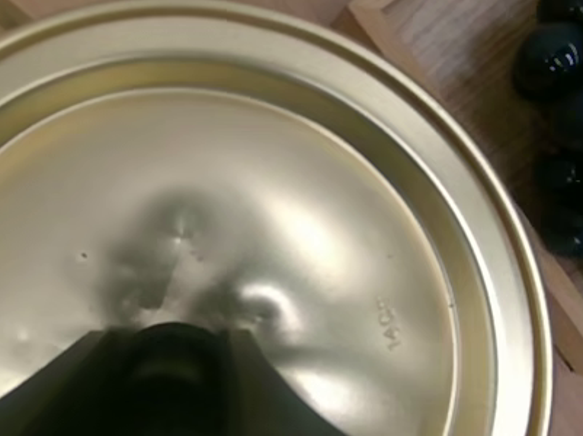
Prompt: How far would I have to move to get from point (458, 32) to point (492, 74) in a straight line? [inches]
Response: 0.8 inches

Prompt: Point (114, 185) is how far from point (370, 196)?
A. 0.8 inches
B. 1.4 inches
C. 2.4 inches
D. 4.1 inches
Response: C. 2.4 inches

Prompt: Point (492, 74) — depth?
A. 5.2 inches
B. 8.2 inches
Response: B. 8.2 inches

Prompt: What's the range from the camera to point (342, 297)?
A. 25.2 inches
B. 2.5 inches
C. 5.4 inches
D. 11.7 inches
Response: C. 5.4 inches

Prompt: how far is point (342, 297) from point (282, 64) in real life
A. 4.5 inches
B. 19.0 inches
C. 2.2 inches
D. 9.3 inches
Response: C. 2.2 inches

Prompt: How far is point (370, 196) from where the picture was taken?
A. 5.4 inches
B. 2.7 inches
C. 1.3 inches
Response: A. 5.4 inches

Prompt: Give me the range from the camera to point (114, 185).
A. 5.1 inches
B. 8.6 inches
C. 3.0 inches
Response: A. 5.1 inches

